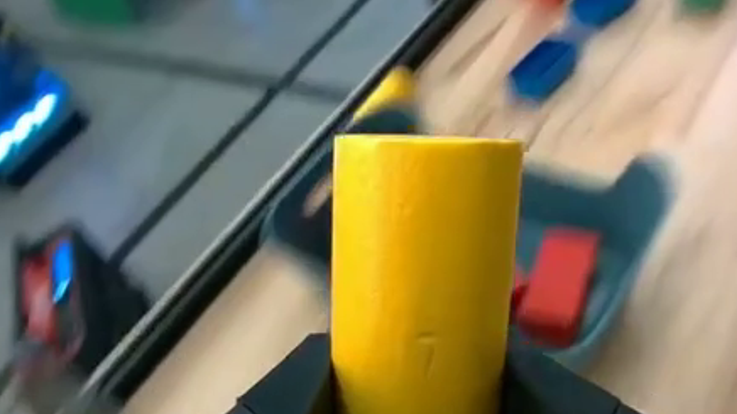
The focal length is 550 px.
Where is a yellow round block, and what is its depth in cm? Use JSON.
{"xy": [425, 301], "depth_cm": 7.9}
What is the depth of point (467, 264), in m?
0.078
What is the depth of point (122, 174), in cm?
213.0
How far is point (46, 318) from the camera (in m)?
1.153
